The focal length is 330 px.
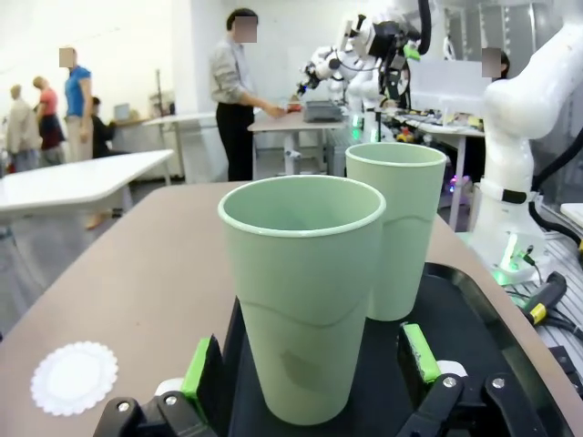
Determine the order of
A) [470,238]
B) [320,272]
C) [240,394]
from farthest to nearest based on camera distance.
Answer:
[470,238], [240,394], [320,272]

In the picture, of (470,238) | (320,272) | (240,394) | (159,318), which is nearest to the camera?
(320,272)

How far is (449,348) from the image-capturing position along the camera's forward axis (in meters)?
0.265

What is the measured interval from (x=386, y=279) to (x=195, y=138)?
3.599 metres

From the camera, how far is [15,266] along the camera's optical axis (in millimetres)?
2114

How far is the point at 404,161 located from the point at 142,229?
0.449 metres

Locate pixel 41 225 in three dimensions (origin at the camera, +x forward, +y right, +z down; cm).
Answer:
(305.3, -286.1, 1.8)

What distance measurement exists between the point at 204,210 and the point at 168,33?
456.6cm

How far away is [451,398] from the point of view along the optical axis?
0.081 meters

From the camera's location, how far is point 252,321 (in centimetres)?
17.2

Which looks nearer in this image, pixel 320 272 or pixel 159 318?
pixel 320 272

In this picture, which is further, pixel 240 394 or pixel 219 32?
pixel 219 32

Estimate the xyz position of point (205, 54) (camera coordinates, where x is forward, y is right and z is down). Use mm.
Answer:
(3458, -998, -1991)

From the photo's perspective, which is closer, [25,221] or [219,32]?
[25,221]

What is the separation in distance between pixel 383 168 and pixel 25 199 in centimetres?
115.4

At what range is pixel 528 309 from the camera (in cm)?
42.8

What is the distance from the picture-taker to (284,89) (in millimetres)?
4665

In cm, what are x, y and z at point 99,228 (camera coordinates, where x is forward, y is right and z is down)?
(288.2, -186.7, 4.3)

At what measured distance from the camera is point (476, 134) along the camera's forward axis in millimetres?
1820

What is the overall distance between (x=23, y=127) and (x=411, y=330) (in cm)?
441.1

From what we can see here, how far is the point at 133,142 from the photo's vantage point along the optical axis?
147.35 inches

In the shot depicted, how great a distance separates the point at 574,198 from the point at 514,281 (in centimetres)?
307.2

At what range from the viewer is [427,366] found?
3.95 inches
